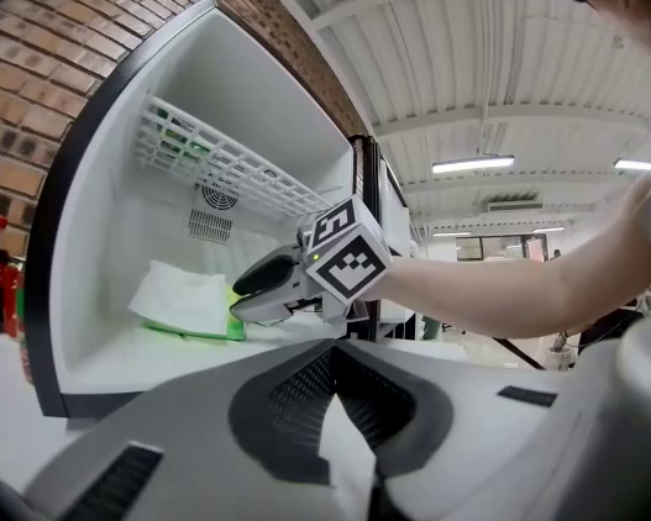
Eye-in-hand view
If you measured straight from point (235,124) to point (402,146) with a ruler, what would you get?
107.2 in
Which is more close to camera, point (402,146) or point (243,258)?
Point (243,258)
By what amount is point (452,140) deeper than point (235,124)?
65.0 in
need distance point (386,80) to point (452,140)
50.3 in
